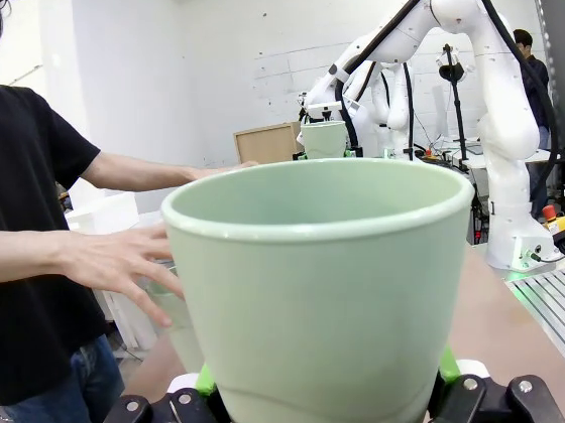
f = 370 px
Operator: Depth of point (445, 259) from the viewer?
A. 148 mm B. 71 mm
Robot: B.
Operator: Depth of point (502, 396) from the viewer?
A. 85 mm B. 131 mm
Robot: A.
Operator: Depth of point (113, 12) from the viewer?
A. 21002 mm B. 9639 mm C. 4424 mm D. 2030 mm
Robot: D.
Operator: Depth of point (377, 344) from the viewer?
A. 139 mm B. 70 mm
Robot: B.
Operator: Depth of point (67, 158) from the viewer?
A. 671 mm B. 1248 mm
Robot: A.
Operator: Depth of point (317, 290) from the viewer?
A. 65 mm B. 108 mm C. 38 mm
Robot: A.
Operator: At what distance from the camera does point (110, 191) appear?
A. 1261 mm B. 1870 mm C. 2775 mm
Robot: B.
